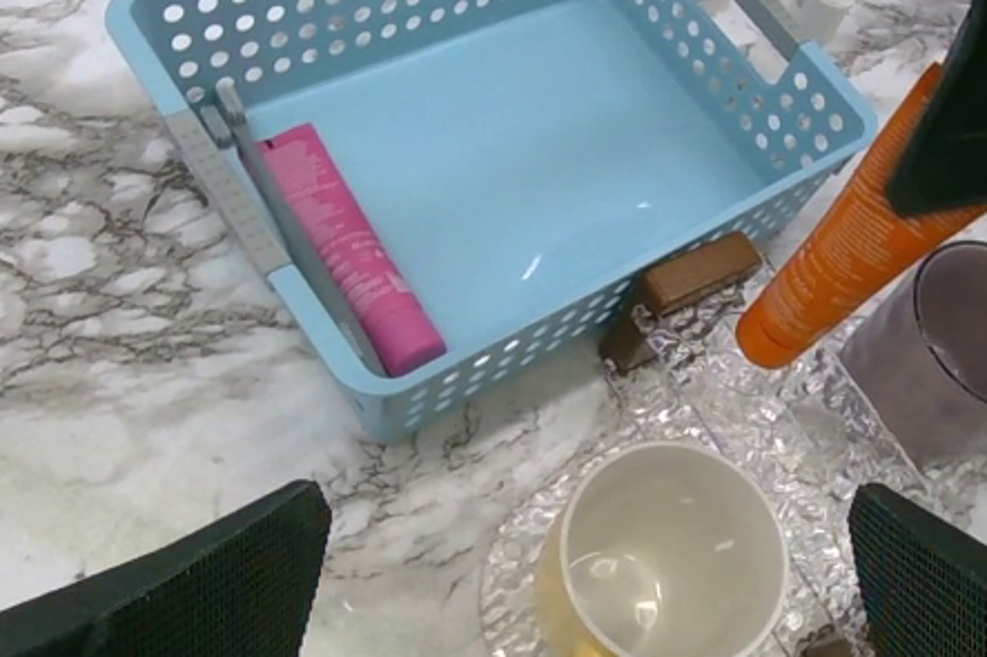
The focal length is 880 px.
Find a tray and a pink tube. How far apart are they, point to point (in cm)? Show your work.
Tray: pixel (509, 61), depth: about 49.6 cm
Pink tube: pixel (404, 337), depth: about 37.9 cm
Difference across the image: about 16.8 cm
Depth difference = 49.6 - 37.9 = 11.7 cm
Distance = sqrt(difference across the image^2 + depth difference^2) = sqrt(16.8^2 + 11.7^2) = 20.5 cm
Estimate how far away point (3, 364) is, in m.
0.360
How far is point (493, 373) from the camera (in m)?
0.380
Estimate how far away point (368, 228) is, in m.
0.406
